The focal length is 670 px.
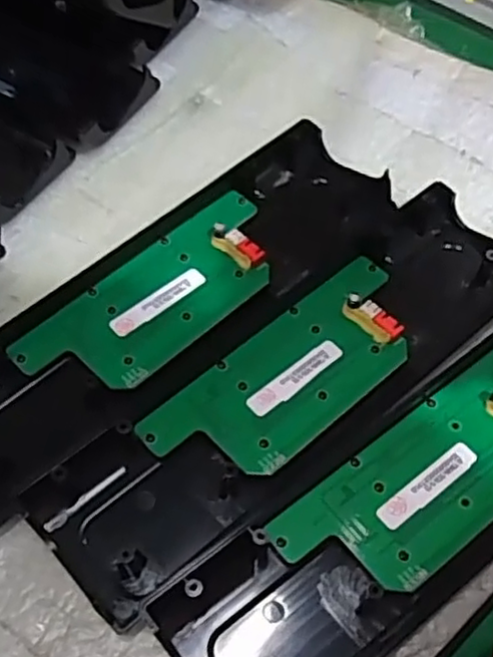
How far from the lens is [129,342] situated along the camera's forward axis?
303 mm

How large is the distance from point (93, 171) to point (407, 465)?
0.229 meters

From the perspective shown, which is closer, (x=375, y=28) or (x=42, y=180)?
(x=42, y=180)

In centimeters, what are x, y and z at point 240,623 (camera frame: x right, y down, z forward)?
(-0.2, 11.1, 23.9)

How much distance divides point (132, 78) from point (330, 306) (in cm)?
19.0

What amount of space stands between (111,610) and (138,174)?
0.757 feet

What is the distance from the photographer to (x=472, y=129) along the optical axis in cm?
39.1

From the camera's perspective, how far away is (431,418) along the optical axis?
28.0 cm

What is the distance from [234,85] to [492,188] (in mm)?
158

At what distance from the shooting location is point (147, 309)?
0.313 meters

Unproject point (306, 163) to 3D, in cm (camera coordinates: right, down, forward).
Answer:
(3.1, -8.3, 36.7)

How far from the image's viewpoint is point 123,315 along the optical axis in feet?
1.019

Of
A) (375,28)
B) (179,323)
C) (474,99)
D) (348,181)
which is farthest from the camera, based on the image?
(375,28)

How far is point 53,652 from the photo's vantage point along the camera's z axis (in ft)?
0.777

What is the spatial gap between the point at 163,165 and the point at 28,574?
0.225 metres

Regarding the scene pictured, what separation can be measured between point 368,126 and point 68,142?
0.536ft

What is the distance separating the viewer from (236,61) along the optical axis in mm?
427

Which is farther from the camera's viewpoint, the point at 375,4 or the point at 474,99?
the point at 375,4

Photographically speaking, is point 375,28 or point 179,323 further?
point 375,28

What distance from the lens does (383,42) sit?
0.439 m

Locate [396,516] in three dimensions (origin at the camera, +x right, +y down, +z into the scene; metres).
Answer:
(0.059, 0.074, 0.255)

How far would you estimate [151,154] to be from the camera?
0.385 m

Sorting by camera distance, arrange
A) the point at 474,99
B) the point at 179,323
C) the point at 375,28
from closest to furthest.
1. the point at 179,323
2. the point at 474,99
3. the point at 375,28
